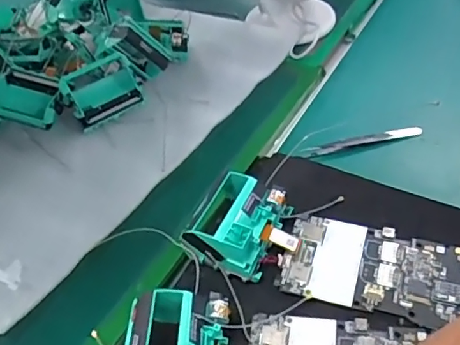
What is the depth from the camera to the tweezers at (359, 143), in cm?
49.9
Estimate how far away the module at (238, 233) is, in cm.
36.9
